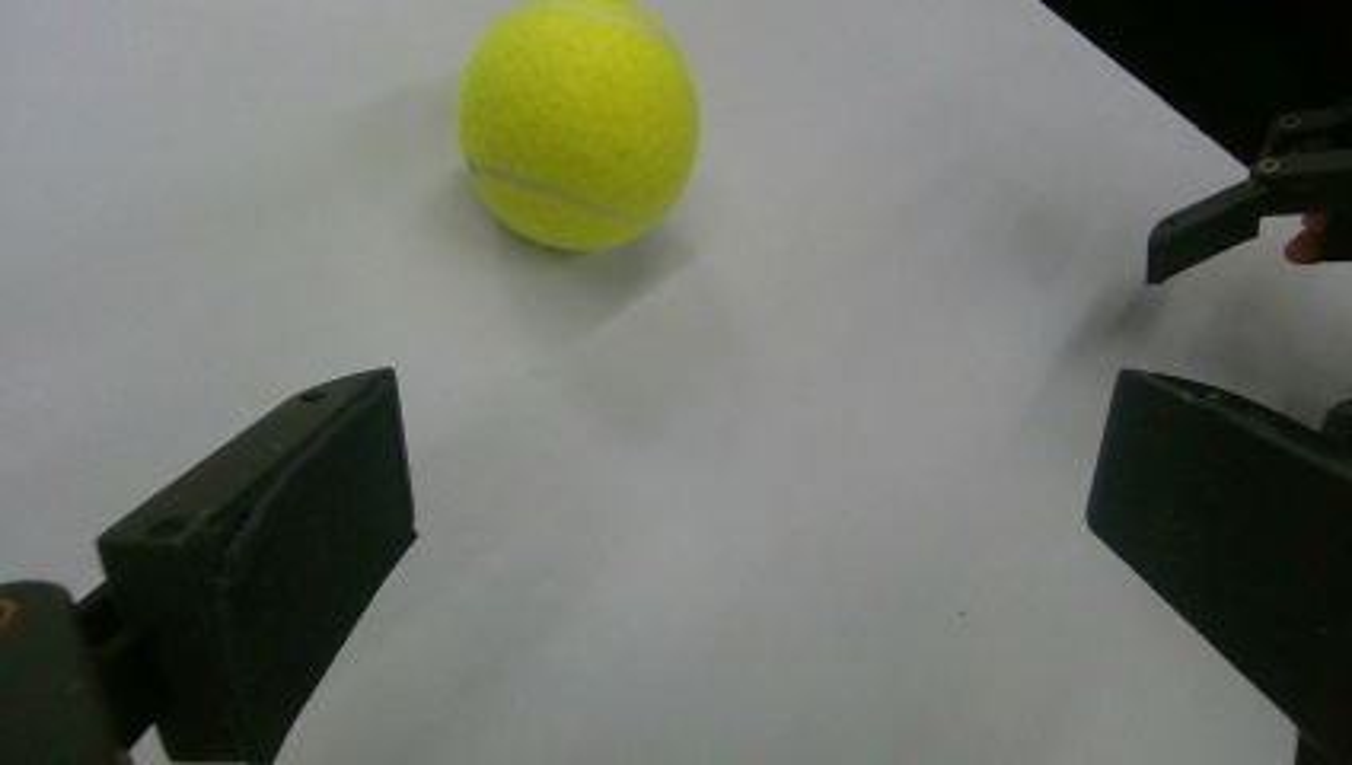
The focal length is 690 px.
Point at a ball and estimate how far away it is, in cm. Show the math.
Pixel: (581, 125)
Opposite edges: (457, 125), (699, 125)
Span in pixels = 699 - 457 = 242 px
Actual span: about 6.2 cm
Distance from the camera = focal length * actual span / span in pixels = 690 * 6.2 / 242 = 17.7 cm
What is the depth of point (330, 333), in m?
0.178
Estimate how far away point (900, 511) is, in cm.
21.0
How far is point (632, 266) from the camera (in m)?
0.219
